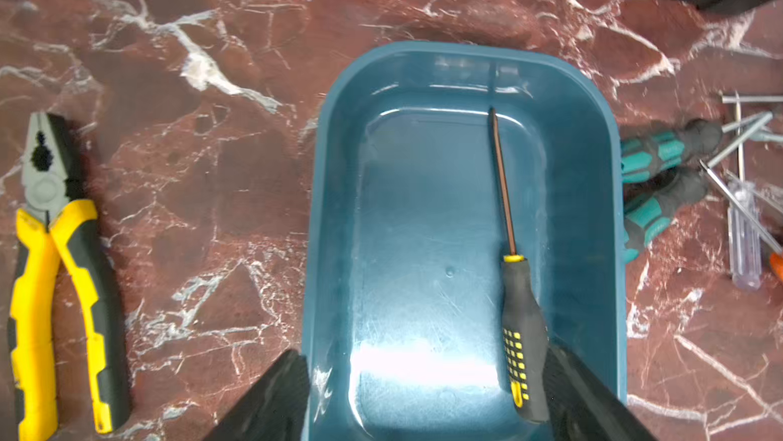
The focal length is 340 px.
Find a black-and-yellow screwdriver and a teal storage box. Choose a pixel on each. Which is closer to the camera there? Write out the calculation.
Black-and-yellow screwdriver: at (520, 323), depth: about 21.3 cm
Teal storage box: at (319, 182), depth: about 16.6 cm
Comparison: 16.6 < 21.3
Answer: teal storage box
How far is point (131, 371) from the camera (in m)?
0.21
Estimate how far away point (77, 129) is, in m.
0.21
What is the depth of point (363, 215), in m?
0.23
